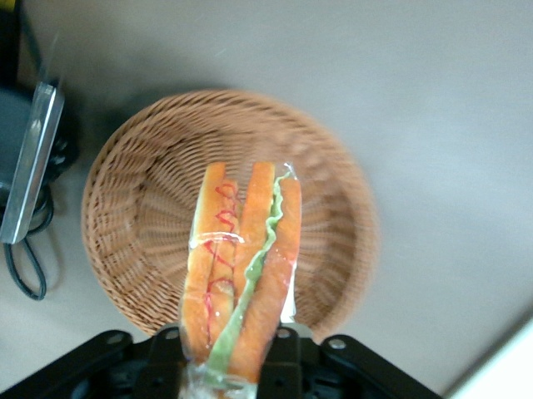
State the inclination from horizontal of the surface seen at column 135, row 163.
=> Around 60 degrees.
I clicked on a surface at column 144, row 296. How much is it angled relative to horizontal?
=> Around 55 degrees.
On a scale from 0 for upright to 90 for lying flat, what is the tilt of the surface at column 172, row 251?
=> Around 89 degrees.
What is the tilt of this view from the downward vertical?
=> Around 18 degrees.
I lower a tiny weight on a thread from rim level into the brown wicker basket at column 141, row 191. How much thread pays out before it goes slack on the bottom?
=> Around 4.5 centimeters.
